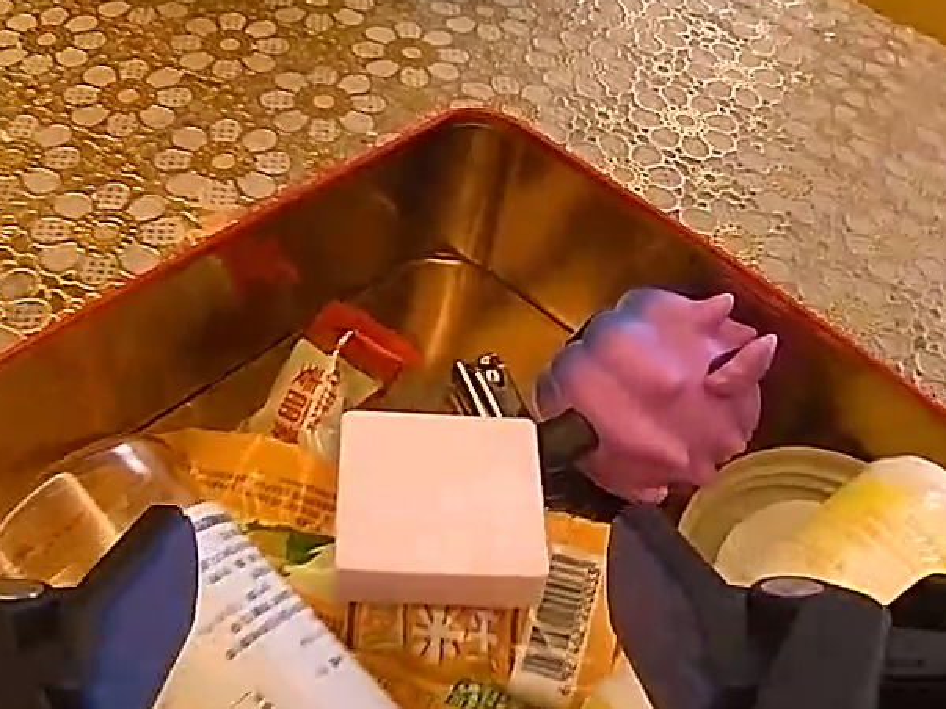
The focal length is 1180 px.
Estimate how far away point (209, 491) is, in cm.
24.3
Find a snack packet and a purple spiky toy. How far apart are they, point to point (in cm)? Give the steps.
Snack packet: pixel (455, 667), depth ~ 22.5 cm
Purple spiky toy: pixel (664, 377), depth ~ 24.9 cm
Difference in the image plane ~ 7.3 cm
Depth difference = 24.9 - 22.5 = 2.4 cm
Total distance = sqrt(difference in the image plane**2 + depth difference**2) = sqrt(7.3**2 + 2.4**2) = 7.7 cm
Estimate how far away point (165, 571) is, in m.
0.117
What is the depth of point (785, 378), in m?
0.272
